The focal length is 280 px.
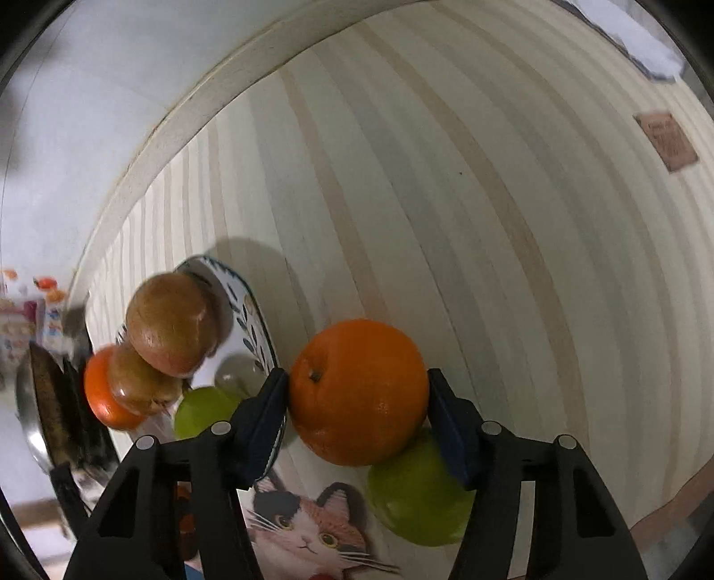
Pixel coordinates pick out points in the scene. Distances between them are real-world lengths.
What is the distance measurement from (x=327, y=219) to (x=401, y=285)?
60 mm

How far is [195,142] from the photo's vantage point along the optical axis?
8.89 inches

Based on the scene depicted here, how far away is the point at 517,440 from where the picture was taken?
0.220 ft

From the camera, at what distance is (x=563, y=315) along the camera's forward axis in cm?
10.8

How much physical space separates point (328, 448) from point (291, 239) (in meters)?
0.124

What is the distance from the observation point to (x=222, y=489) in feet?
0.165

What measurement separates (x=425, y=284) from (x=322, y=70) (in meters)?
0.200

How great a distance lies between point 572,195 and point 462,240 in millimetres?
73

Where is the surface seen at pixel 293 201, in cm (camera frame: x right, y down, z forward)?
(-3.9, -6.6, 16.9)

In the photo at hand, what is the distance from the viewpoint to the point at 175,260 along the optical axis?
0.717 ft

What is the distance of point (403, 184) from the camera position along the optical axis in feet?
0.467

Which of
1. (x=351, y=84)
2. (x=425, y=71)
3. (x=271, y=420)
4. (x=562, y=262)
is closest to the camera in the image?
(x=271, y=420)

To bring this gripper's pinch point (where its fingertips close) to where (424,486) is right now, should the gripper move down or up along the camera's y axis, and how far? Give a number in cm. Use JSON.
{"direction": "down", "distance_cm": 3.4}

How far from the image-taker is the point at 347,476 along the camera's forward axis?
146mm

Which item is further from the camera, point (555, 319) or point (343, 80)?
point (343, 80)

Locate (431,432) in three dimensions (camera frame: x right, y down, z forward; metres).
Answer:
(0.031, 0.053, 0.100)

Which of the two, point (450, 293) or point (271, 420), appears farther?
point (450, 293)

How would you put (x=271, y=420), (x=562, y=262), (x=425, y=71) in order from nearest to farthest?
(x=271, y=420), (x=562, y=262), (x=425, y=71)

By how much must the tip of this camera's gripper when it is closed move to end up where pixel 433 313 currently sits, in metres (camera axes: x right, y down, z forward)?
(0.038, -0.031, 0.005)

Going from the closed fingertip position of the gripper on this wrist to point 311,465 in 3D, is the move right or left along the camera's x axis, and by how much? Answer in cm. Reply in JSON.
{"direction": "left", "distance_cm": 2.9}

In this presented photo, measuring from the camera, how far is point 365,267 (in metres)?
0.148

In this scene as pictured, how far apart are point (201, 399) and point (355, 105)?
212 millimetres

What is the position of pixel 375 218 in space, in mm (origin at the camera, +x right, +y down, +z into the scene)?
(12, -47, 148)

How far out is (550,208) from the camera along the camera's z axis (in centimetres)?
11.2

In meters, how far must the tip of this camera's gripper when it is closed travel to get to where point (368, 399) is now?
0.041

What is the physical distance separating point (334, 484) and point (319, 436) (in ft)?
0.287
